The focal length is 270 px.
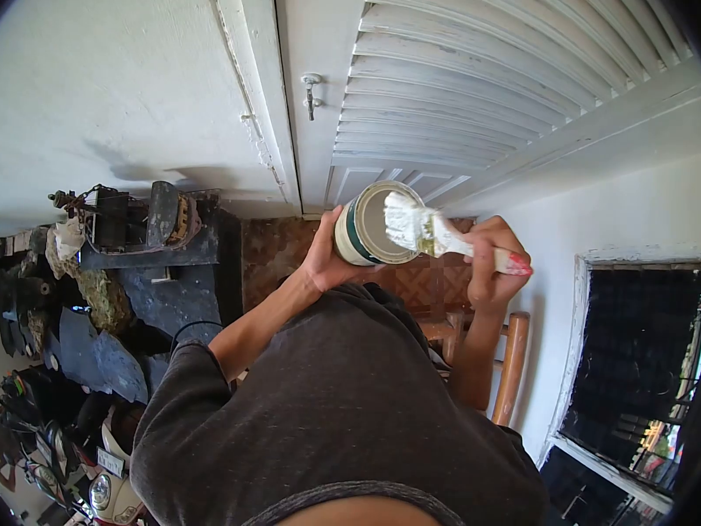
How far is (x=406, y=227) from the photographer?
319 mm

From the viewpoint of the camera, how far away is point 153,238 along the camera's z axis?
0.540 meters

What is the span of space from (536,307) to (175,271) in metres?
1.576

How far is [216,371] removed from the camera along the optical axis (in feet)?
0.988

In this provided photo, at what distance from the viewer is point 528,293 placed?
3.670 feet

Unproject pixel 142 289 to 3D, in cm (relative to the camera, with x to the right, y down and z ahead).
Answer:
(-82.8, 10.8, 84.1)

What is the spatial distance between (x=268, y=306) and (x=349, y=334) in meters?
0.149

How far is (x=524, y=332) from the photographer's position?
91.3 centimetres

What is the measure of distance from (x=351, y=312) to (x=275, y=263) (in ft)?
3.391

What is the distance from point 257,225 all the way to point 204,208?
0.609 meters

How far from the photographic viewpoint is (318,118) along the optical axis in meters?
0.438

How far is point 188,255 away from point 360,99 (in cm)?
71.8

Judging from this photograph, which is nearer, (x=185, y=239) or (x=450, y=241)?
(x=450, y=241)

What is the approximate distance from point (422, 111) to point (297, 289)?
1.254ft

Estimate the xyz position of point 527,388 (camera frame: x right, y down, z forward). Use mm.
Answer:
(917, 639, 1052)

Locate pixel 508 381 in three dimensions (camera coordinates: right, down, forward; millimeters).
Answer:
(674, 500, 915)

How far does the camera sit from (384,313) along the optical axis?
428mm

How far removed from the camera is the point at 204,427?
0.173 meters

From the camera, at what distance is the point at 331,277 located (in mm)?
424
